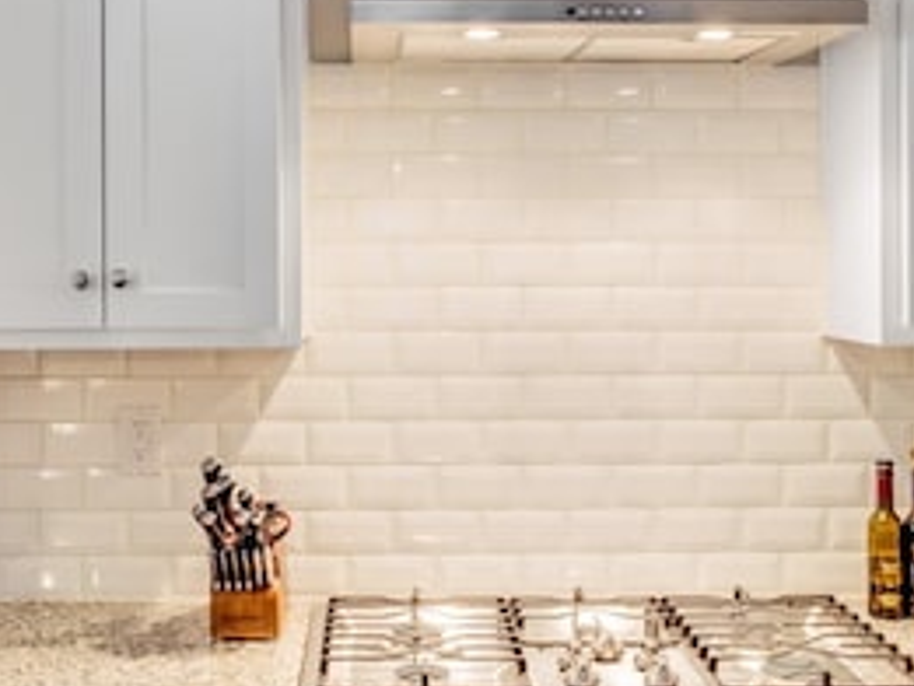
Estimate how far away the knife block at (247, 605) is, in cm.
249.4
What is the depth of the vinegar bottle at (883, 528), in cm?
265.4
